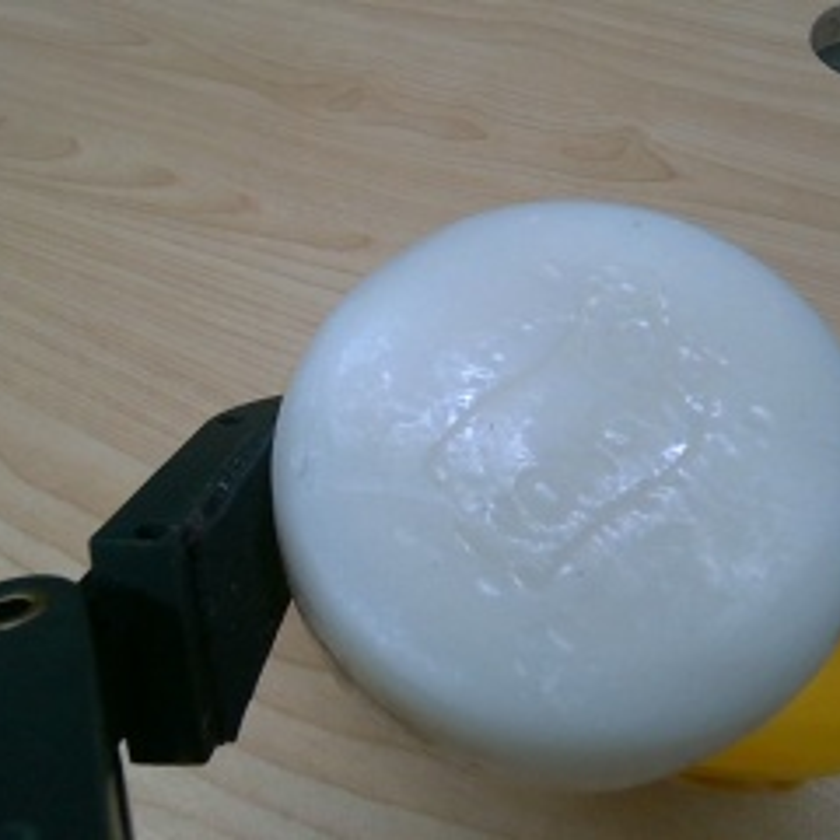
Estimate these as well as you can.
I'm about to grab the round white soap bar. How wide is it? No need to be exact.
6 cm

